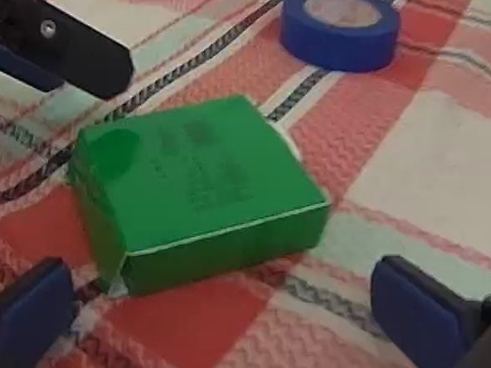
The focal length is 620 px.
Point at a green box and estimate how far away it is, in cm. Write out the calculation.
Location: (202, 188)
Endpoints: (83, 219), (301, 161)
Apparent size = √((301 - 83)² + (219 - 161)²) = 226 px
Physical size ≈ 6.4 cm
Depth = focal length × physical size / apparent size = 620 × 6.4 / 226 = 17.6 cm
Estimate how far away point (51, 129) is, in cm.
22.1
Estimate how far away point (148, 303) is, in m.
0.156
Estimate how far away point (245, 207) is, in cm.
16.0
